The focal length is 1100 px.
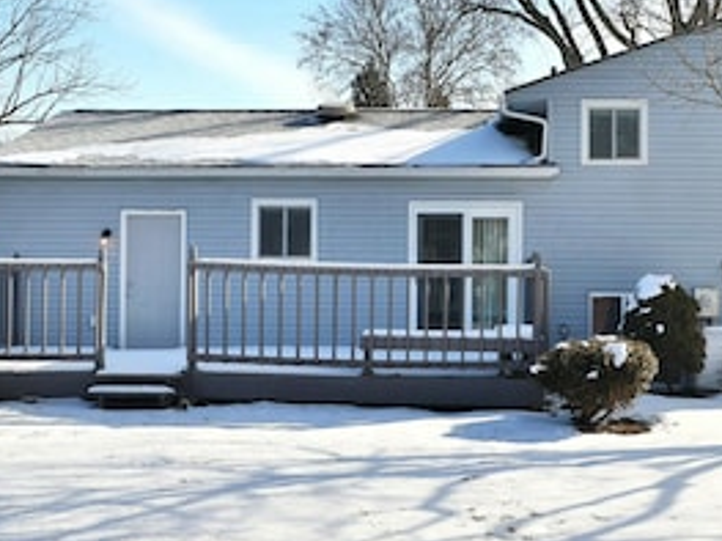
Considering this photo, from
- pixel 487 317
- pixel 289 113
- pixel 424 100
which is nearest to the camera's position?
pixel 487 317

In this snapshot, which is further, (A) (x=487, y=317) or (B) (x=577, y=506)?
(A) (x=487, y=317)

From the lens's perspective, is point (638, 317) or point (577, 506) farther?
point (638, 317)

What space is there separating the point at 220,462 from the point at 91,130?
36.3 ft

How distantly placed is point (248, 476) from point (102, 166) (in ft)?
29.2

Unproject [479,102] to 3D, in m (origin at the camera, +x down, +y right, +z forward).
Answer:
(-6.05, 4.29, 39.42)

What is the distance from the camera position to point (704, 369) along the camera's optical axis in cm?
1371

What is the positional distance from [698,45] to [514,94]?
2689 millimetres

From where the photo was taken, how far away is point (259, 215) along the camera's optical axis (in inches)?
612

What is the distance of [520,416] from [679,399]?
3270 mm

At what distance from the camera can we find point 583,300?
15286mm

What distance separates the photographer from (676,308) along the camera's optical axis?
13.3 metres

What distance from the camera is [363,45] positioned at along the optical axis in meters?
40.7

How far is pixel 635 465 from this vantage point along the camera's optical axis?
27.0 feet

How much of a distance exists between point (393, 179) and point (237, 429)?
653 centimetres

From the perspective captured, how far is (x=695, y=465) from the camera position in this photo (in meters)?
8.28

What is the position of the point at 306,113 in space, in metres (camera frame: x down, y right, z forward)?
(-2.73, -0.94, 19.30)

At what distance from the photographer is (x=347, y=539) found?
593 centimetres

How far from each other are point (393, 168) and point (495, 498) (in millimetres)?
8589

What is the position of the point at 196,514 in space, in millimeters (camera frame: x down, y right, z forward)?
(1377, -919, 6367)

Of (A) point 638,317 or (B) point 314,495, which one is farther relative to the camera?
(A) point 638,317

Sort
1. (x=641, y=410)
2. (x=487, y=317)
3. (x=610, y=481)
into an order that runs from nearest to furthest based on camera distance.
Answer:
(x=610, y=481) < (x=641, y=410) < (x=487, y=317)

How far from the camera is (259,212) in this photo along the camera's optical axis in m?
15.6
